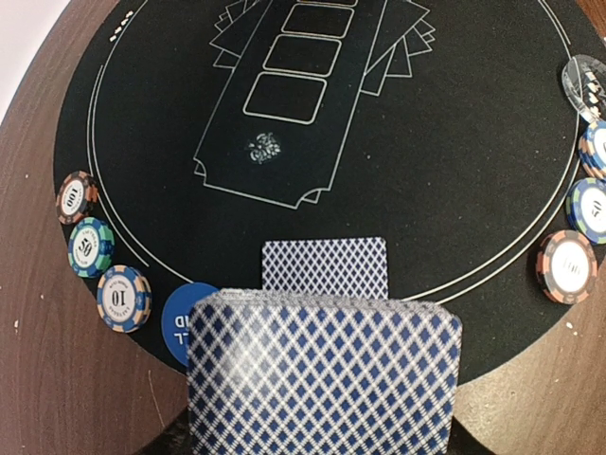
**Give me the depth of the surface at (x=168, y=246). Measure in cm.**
Depth: 17.5cm.

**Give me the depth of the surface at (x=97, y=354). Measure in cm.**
Depth: 17.5cm.

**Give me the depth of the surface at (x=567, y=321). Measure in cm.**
Depth: 13.5cm.

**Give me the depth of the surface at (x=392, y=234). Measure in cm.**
Depth: 15.7cm.

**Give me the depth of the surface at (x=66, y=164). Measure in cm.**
Depth: 20.5cm.

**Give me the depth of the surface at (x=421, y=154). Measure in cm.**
Depth: 16.2cm.

